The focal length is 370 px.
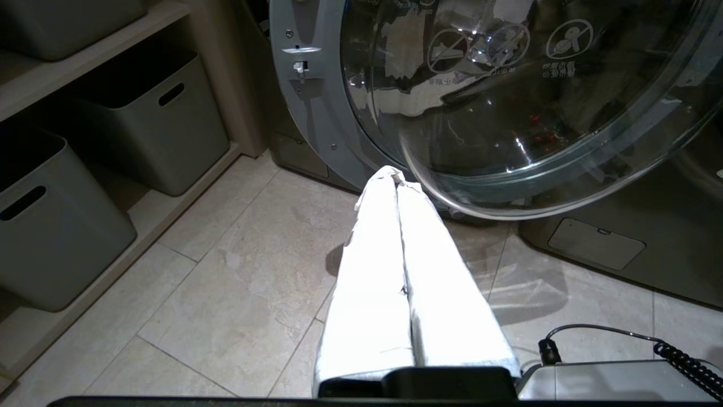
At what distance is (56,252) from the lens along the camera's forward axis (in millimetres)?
774

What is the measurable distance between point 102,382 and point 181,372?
0.174m

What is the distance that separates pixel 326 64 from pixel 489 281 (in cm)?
71.0

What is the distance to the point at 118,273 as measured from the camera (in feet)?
3.079

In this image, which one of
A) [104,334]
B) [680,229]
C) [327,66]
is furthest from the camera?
[104,334]

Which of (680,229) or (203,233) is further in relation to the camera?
(203,233)

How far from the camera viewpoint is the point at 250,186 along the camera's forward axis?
116.0 centimetres

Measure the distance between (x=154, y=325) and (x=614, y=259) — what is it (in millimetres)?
1099

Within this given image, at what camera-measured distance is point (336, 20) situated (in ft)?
1.181

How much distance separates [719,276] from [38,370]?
59.08 inches

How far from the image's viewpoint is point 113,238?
894mm

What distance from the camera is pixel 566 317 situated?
2.745 ft

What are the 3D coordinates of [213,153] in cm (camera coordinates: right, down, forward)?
(-45.0, -17.2, 112.7)

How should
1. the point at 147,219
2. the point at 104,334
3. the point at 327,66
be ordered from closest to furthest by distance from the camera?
1. the point at 327,66
2. the point at 104,334
3. the point at 147,219

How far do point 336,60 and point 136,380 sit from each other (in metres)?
0.824

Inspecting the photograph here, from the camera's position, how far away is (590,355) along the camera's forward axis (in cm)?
77.8

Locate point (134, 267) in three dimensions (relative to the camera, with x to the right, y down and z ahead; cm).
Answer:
(-61.2, 15.7, 99.1)

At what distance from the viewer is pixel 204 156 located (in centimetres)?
108.9

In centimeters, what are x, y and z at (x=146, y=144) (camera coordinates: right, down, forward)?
(-51.0, -15.5, 87.4)

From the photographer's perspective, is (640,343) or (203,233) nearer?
(640,343)

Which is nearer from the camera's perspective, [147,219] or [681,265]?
[681,265]

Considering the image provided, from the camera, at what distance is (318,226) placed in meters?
1.043

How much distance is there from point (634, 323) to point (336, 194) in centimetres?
81.1
